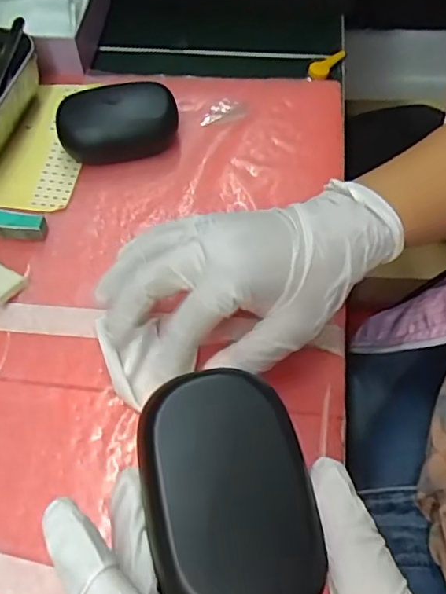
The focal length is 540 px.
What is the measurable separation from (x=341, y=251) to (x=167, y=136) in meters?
0.171

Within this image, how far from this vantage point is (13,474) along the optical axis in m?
0.288

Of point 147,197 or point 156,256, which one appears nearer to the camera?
point 156,256

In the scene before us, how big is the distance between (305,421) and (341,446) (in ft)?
0.076

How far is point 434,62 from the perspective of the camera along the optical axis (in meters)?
0.934

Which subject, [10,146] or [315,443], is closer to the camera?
[315,443]

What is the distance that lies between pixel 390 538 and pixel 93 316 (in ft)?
0.713

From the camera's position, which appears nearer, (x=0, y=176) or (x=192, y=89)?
(x=0, y=176)

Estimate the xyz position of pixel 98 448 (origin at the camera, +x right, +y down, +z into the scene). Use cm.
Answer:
(-6.9, 8.3, 29.6)

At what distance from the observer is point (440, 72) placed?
940mm

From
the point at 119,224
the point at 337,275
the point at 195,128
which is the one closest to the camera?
the point at 337,275

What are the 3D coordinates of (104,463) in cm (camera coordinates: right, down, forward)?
(-6.5, 9.0, 29.3)

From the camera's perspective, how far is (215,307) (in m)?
0.272

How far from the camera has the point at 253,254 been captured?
0.896 ft

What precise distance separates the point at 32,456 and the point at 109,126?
22.0 centimetres

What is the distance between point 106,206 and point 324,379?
184 mm

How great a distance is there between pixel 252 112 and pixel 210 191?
3.24 inches

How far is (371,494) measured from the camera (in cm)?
34.4

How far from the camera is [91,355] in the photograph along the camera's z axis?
31.8 centimetres

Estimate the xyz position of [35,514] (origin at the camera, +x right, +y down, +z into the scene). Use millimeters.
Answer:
(-99, 113, 279)

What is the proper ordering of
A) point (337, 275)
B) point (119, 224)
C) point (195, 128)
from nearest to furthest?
1. point (337, 275)
2. point (119, 224)
3. point (195, 128)

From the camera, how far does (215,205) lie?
372 millimetres

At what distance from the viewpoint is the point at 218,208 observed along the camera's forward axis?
0.372 m
